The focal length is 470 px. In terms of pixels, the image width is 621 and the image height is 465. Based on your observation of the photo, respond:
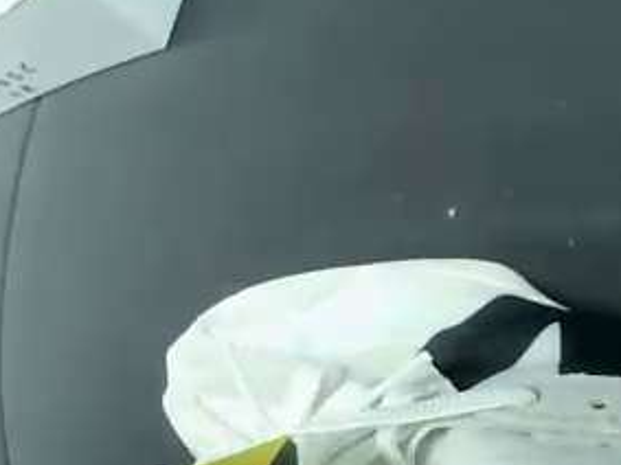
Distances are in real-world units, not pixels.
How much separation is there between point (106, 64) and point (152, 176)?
0.122 meters

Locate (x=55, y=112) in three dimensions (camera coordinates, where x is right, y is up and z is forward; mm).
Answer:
(-225, 104, 350)

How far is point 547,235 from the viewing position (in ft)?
0.562

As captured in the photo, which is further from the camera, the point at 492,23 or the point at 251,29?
the point at 251,29

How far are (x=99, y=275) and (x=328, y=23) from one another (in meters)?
0.207

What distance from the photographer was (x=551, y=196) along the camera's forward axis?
17.3 centimetres

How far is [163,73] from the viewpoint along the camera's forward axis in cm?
29.1

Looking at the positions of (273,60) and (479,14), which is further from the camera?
(273,60)

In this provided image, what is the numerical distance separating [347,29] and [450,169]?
0.329 ft

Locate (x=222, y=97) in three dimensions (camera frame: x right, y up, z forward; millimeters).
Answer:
(-53, 78, 261)

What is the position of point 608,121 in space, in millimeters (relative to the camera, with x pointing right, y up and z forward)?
(126, 51, 167)

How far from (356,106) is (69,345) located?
0.248 meters

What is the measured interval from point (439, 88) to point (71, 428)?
1.051ft

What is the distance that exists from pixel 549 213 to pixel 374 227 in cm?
7.7

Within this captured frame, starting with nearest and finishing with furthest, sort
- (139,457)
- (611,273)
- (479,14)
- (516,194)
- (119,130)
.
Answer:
(611,273), (516,194), (479,14), (139,457), (119,130)

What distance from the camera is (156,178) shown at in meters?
0.272

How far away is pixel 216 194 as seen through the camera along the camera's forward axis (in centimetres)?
24.8

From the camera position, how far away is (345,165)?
217mm

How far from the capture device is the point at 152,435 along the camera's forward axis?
244 millimetres

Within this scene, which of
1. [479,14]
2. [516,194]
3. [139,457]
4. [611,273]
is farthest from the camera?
[139,457]

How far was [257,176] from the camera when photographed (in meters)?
0.238

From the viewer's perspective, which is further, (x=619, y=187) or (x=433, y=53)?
(x=433, y=53)

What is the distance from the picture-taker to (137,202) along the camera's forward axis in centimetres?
27.6
